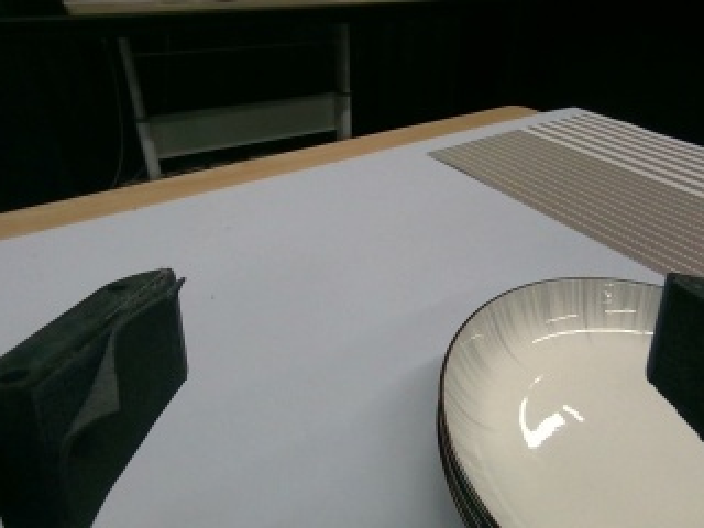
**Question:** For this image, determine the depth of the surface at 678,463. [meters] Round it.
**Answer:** 0.21

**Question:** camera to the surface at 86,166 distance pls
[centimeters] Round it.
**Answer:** 155

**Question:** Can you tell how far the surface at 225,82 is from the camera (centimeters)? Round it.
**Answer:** 166

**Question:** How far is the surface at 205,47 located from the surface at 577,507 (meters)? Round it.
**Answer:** 1.71

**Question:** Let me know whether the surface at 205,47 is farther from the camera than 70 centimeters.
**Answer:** yes

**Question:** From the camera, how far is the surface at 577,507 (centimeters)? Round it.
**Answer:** 19

